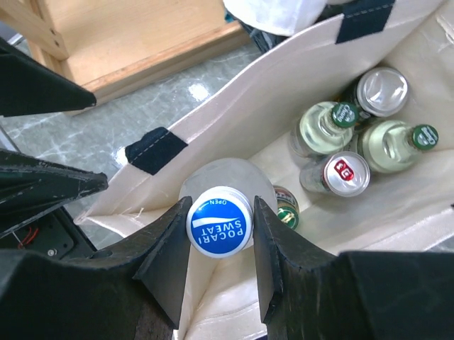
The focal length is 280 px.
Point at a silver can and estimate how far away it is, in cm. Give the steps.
Pixel: (341, 173)
Edge pixels: (335, 154), (335, 194)
Apparent size = 194 - 154 = 40 px
Real size ≈ 4.6 cm
Depth = focal length × real size / apparent size = 280 × 4.6 / 40 = 32.2 cm
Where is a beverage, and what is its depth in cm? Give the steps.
Pixel: (323, 130)
Edge pixels: (324, 102), (324, 154)
Apparent size = 154 - 102 = 52 px
Real size ≈ 6.3 cm
Depth = focal length × real size / apparent size = 280 × 6.3 / 52 = 33.9 cm
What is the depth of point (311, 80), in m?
0.28
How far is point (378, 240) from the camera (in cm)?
21.4
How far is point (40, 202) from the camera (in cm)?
16.7
